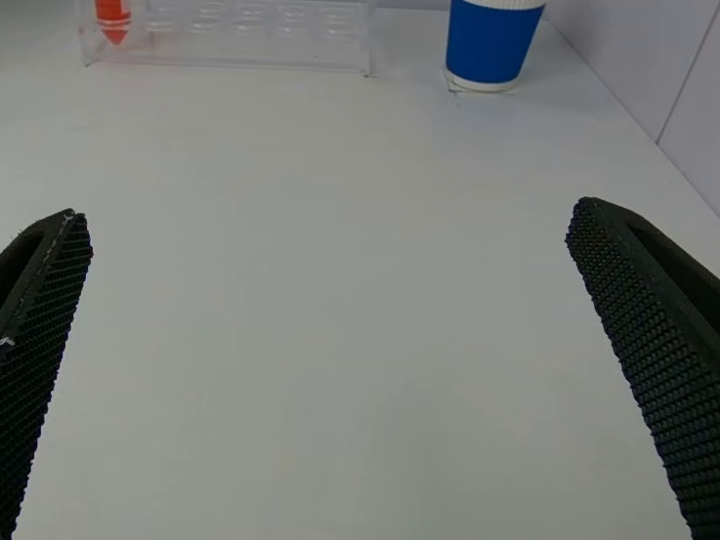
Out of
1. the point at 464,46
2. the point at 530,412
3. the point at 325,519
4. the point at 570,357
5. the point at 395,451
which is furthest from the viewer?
the point at 464,46

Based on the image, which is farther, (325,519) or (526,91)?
(526,91)

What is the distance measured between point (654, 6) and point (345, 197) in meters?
0.284

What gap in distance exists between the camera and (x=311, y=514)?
0.227 meters

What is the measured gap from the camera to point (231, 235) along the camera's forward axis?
0.341m

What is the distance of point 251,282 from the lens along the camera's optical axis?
31.5 cm

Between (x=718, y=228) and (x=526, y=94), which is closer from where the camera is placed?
(x=718, y=228)

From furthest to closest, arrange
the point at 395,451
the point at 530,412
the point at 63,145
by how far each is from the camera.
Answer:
the point at 63,145 → the point at 530,412 → the point at 395,451

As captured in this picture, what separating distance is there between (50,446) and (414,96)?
37.1 centimetres

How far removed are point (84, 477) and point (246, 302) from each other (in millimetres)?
110

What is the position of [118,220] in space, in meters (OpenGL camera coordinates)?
(-0.135, 0.028, -0.341)

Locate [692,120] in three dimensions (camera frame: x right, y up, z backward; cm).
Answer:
(21.3, 9.7, -43.8)

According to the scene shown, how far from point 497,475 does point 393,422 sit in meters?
0.043

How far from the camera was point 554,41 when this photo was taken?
61.6 centimetres

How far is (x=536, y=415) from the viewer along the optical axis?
10.78 inches

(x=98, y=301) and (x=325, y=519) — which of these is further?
(x=98, y=301)

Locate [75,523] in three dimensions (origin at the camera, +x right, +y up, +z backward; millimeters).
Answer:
(-98, -88, -211)

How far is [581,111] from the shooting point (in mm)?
504

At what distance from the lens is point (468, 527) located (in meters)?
0.231

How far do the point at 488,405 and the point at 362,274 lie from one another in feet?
0.304

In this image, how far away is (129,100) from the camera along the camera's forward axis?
0.449 m

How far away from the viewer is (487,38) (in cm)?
48.3

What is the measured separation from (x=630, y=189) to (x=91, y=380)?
0.340m
